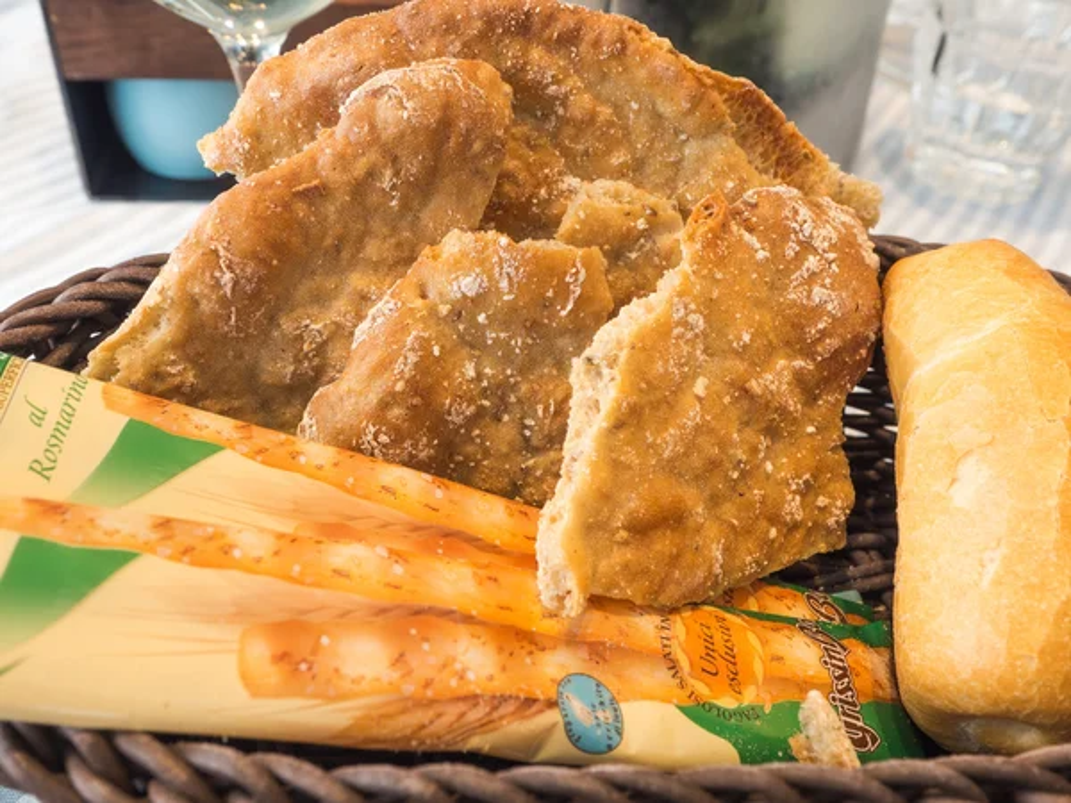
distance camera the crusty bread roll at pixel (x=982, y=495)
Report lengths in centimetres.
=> 36.1 cm.
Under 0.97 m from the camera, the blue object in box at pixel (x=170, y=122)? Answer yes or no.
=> Yes.
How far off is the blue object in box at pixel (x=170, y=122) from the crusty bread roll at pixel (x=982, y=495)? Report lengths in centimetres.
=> 42.2 cm.
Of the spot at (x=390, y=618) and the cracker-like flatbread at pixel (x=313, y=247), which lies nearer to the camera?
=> The spot at (x=390, y=618).
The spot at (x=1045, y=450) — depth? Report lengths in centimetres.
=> 36.2 cm.
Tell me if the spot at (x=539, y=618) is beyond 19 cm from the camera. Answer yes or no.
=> Yes.
